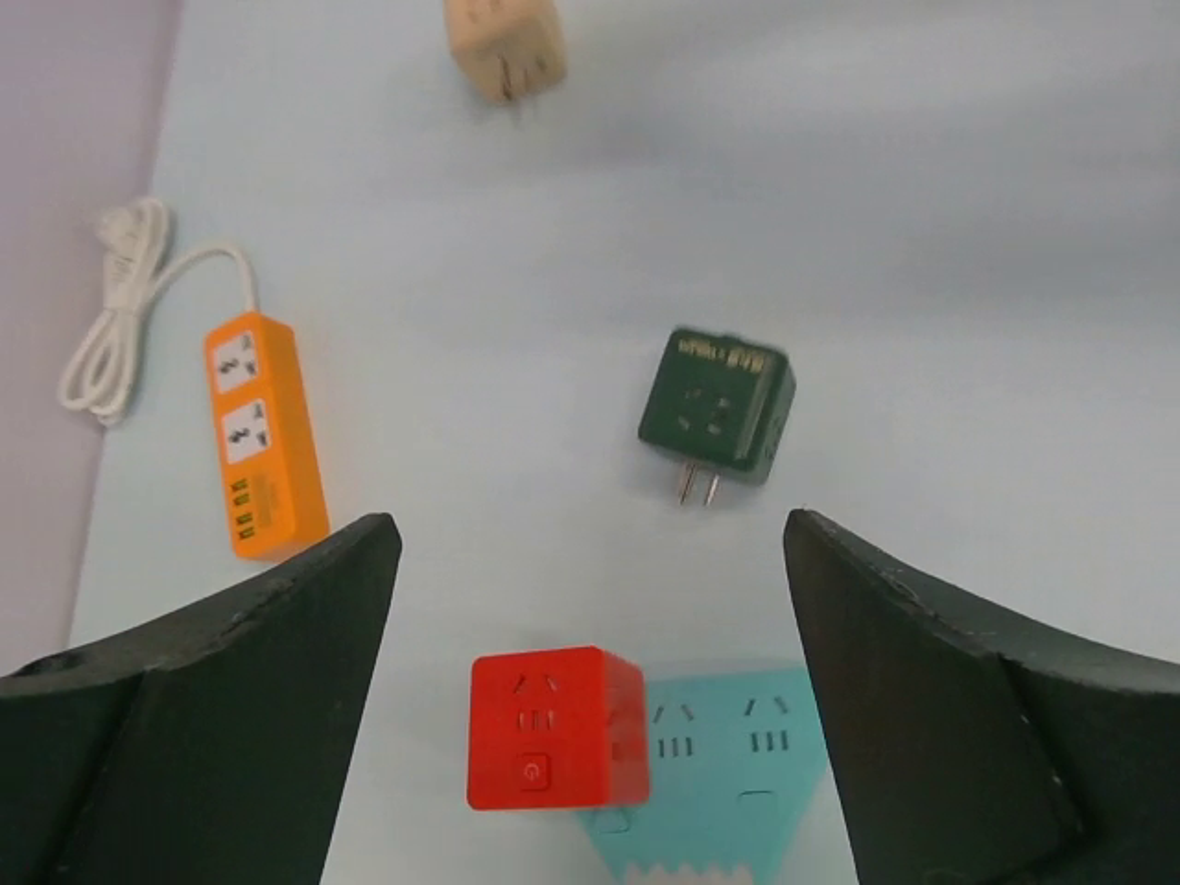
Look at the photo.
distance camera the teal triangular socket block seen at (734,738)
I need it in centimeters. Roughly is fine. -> About 31 cm
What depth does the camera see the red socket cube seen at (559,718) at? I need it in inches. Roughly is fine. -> About 11 in
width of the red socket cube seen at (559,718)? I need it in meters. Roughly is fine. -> About 0.08 m
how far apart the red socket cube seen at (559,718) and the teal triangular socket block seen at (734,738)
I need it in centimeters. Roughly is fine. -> About 8 cm
